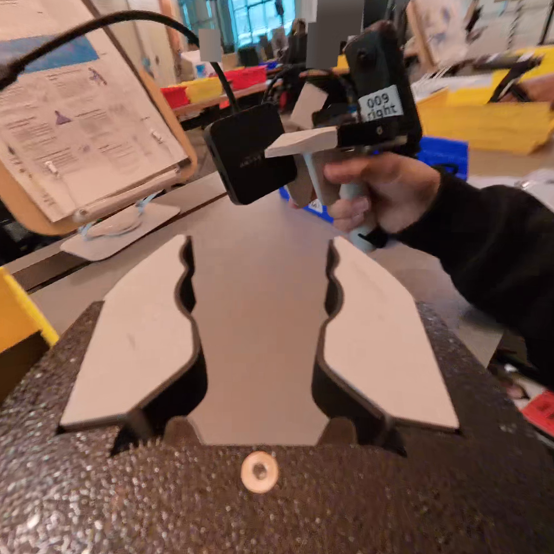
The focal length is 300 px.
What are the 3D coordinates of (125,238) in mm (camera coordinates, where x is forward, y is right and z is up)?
(604, -314, 83)

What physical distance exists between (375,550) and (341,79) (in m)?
3.777

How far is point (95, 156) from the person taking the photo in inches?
19.42

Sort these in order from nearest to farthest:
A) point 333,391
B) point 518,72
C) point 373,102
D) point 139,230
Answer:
point 333,391, point 373,102, point 139,230, point 518,72

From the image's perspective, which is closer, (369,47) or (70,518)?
(70,518)

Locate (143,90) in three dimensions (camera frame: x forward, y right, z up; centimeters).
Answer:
(56.0, -26.1, 36.6)

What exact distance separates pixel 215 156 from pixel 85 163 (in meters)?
0.405

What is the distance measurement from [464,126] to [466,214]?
0.603m

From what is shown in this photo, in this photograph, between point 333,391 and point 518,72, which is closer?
point 333,391

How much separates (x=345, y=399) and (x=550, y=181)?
0.708 m

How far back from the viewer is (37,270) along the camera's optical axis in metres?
0.553

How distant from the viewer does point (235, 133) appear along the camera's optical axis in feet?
0.685

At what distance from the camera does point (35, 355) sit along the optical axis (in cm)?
30.2

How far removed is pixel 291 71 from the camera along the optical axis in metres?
3.929

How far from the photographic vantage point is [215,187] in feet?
2.533

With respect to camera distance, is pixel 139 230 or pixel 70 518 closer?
pixel 70 518

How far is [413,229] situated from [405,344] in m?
0.244

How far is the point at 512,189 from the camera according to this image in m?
0.291

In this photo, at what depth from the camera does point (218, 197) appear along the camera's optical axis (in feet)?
2.378

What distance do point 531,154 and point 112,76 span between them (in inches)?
34.23

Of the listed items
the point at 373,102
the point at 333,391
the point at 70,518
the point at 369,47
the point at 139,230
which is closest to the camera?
the point at 70,518

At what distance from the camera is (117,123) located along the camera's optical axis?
524mm

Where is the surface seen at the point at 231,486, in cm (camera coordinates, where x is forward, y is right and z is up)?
(4.9, -0.7, -3.2)
